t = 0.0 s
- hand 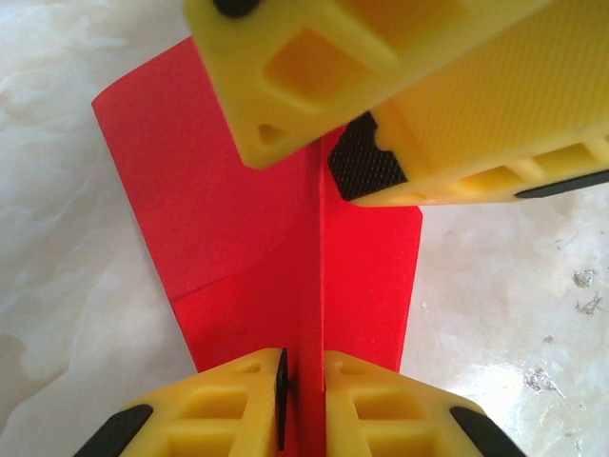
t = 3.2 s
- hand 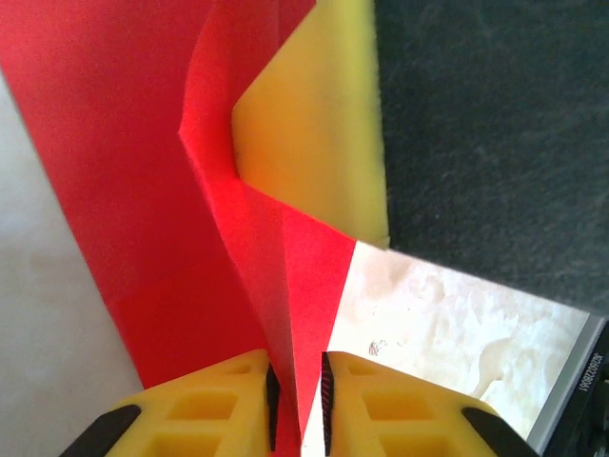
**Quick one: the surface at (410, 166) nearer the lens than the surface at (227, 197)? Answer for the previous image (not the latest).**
yes

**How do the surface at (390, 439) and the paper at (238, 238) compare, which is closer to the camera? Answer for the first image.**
surface at (390, 439)

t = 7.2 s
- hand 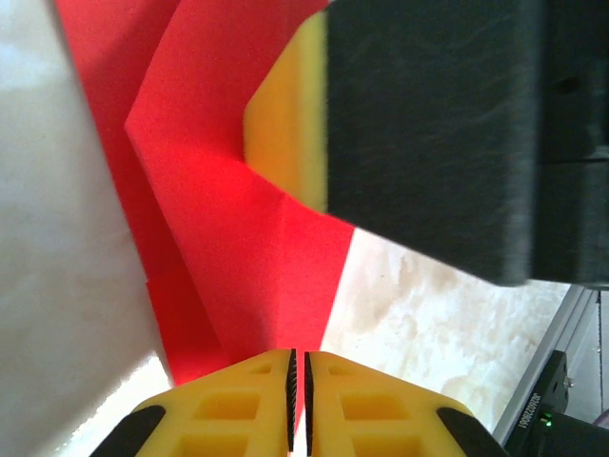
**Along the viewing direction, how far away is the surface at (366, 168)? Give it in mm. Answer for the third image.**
65

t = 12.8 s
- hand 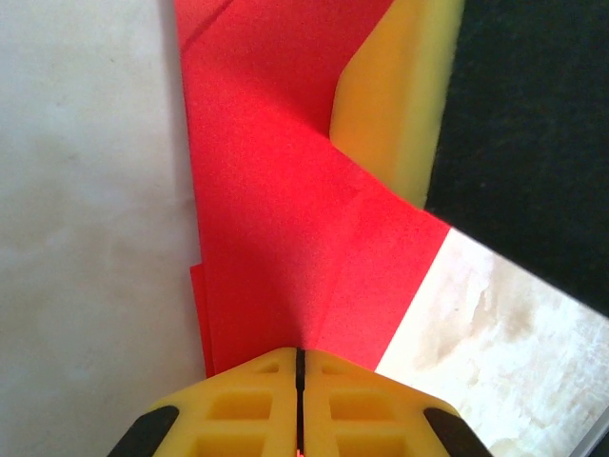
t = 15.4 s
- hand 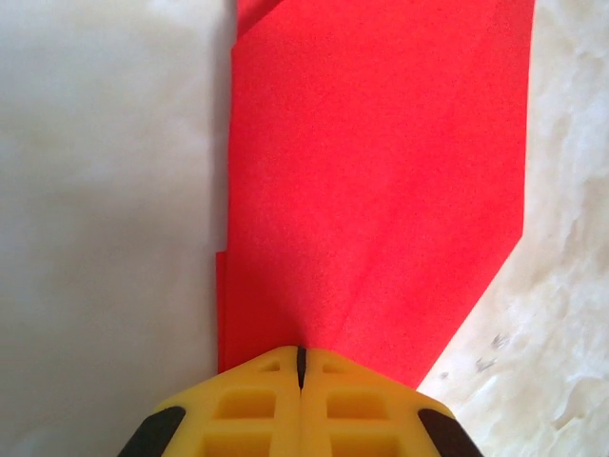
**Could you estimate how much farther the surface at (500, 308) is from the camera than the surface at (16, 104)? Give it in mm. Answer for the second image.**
134

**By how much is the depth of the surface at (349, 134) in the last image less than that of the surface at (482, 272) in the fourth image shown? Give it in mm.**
61

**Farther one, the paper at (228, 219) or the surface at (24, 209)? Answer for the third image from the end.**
paper at (228, 219)

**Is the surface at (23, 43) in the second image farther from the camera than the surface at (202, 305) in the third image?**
no

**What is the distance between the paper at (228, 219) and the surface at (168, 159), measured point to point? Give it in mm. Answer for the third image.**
25

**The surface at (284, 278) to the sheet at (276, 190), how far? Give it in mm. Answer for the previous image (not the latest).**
22

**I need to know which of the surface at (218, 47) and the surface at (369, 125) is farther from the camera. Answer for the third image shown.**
surface at (218, 47)

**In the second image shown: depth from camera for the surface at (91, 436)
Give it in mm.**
56

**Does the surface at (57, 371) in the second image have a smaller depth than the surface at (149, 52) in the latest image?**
no

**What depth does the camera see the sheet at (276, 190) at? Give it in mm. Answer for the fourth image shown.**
87

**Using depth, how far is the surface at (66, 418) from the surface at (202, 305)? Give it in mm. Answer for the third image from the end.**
42

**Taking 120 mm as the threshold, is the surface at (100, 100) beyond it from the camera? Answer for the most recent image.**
no

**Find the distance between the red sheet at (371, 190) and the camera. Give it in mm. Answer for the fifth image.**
96

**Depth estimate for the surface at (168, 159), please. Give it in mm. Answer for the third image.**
100

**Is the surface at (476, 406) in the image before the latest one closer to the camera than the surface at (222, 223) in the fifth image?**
no

